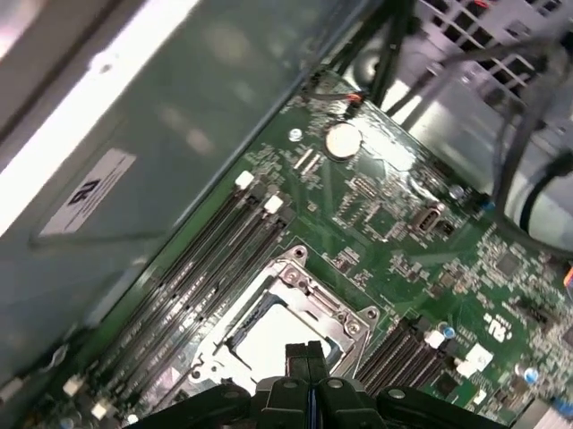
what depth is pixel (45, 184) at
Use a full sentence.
The camera sees pixel (45, 184) at a depth of 2.4 inches.
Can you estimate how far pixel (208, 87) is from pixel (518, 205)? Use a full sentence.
The 3D distance between pixel (518, 205) and pixel (208, 87) comes to 8.1 inches.
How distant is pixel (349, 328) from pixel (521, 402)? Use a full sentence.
The vector from pixel (521, 402) to pixel (349, 328) has a length of 4.5 inches.
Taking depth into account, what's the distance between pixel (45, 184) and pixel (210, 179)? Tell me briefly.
Straight-line distance, pixel (45, 184) to pixel (210, 179): 5.6 inches.
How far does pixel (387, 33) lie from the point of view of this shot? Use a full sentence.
The z-distance from the camera to pixel (387, 33) is 8.7 inches.
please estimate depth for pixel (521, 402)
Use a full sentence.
Measured from the camera, pixel (521, 402) is 8.2 inches away.
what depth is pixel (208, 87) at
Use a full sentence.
In this image, the depth of pixel (208, 87) is roughly 4.4 inches.
